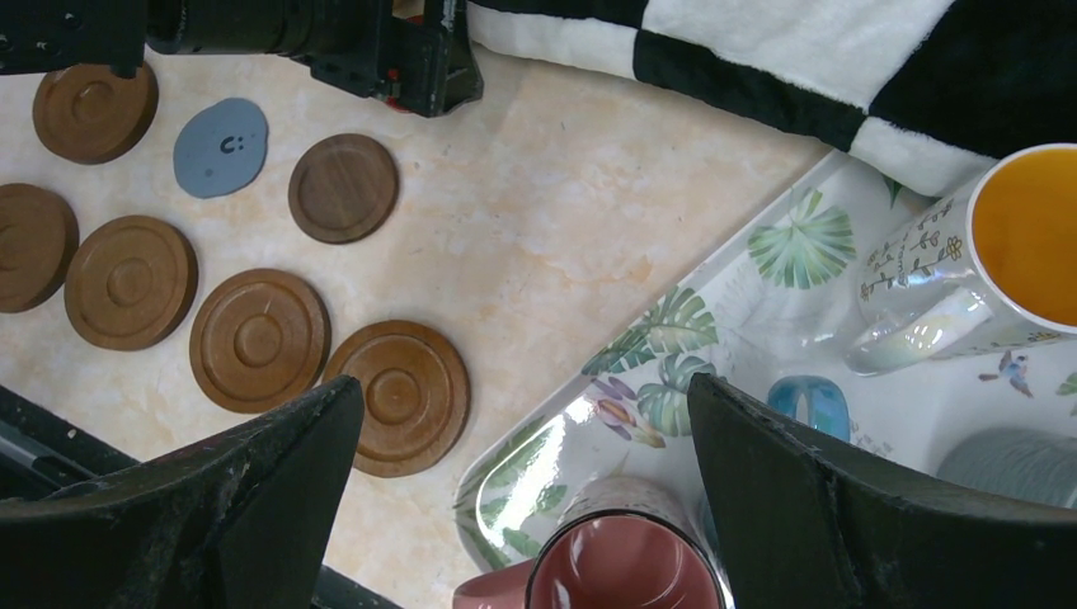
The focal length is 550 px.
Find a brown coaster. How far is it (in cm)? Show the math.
Position in the image: (405, 364)
Endpoints: (379, 324), (427, 467)
Apparent size = sqrt((427 - 379)^2 + (467 - 324)^2) = 151 px
Actual size: about 10.6 cm
Depth = focal length * actual size / apparent size = 550 * 10.6 / 151 = 38.6 cm
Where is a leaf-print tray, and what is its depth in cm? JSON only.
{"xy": [757, 320], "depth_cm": 36.4}
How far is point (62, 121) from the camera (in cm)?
46.7
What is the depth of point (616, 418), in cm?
36.6
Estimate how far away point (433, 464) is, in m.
0.377
